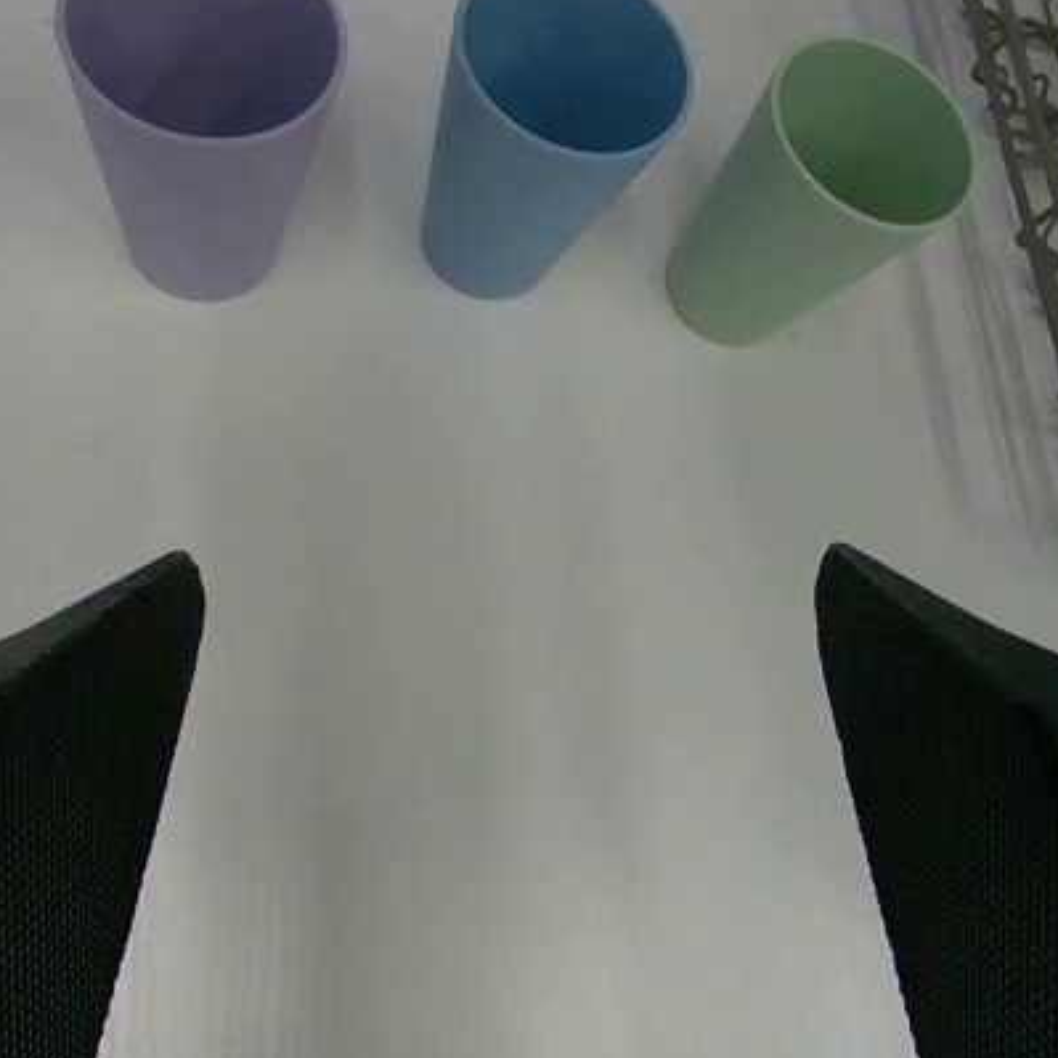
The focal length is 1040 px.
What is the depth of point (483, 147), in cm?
35.6
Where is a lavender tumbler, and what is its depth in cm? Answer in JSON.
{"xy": [205, 54], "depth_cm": 37.6}
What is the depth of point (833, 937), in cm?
40.4
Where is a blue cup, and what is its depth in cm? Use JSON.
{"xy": [568, 64], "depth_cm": 40.8}
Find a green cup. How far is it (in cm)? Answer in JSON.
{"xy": [847, 165], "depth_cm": 44.3}
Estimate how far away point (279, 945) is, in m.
0.352
